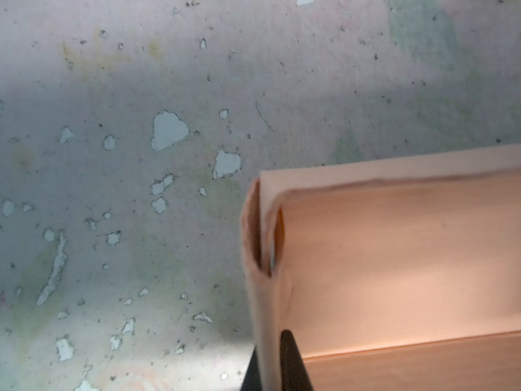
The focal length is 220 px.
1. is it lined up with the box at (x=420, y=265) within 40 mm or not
no
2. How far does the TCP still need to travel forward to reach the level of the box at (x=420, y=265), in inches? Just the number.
1
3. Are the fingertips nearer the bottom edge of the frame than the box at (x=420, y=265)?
yes
